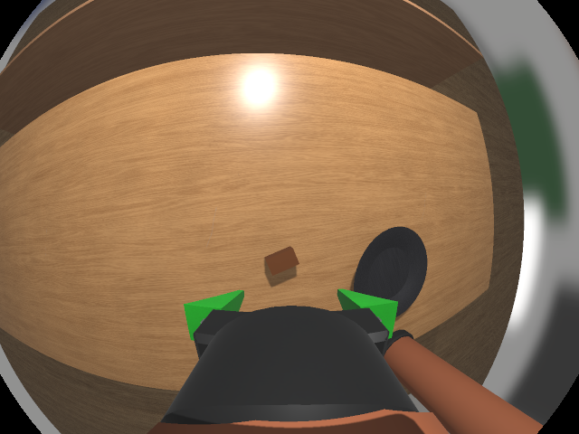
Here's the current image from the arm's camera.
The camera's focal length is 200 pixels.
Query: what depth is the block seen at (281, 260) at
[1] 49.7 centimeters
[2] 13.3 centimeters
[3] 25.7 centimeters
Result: [3]
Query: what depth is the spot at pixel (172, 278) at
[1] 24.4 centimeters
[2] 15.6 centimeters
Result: [1]
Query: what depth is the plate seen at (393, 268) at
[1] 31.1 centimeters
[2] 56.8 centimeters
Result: [1]
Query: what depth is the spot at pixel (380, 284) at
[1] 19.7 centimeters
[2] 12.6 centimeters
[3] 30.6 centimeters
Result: [3]
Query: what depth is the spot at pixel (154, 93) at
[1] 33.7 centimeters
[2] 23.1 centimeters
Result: [2]
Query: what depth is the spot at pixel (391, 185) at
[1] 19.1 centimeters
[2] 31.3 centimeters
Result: [2]
